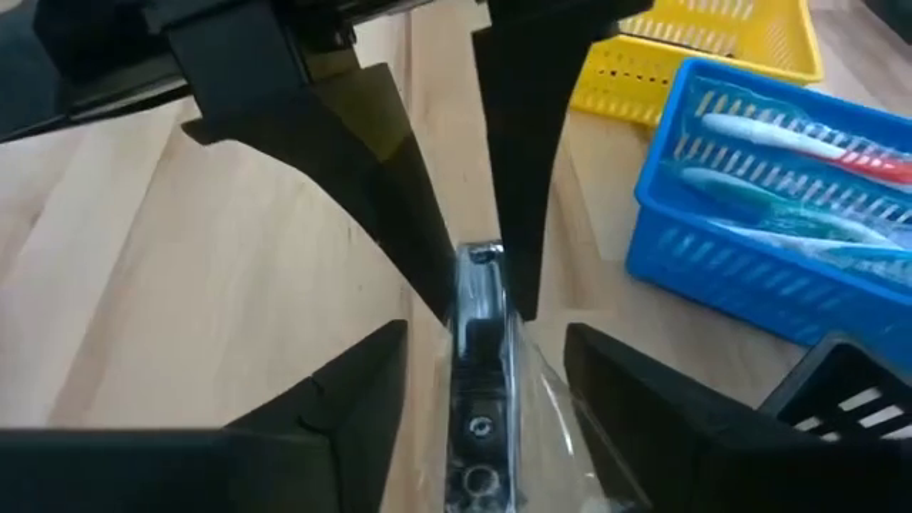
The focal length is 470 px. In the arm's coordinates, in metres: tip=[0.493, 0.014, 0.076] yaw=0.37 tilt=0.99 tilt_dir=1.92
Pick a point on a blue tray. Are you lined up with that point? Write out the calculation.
Blue tray: at (784, 291)
Going straight down, the gripper lands at: (496, 338)
Error right in the picture: about 0.121 m
Error up in the picture: about 0.046 m
Picture right, in the arm's axes = (cos(yaw), sin(yaw)) = (cos(0.37), sin(0.37)) = (0.932, 0.362)
Picture up, in the arm's axes = (-sin(yaw), cos(yaw)) = (-0.362, 0.932)
Move = error right * picture right + error up * picture up = 0.121 * (0.932, 0.362) + 0.046 * (-0.362, 0.932) = (0.096, 0.087) m
New position = tip + move = (0.493, 0.014) + (0.096, 0.087) = (0.589, 0.101) m
Length of the move = sqrt(0.096^2 + 0.087^2) = 0.130 m
Lined up (within 0.02 m)? 0.130 >= 0.02, so no
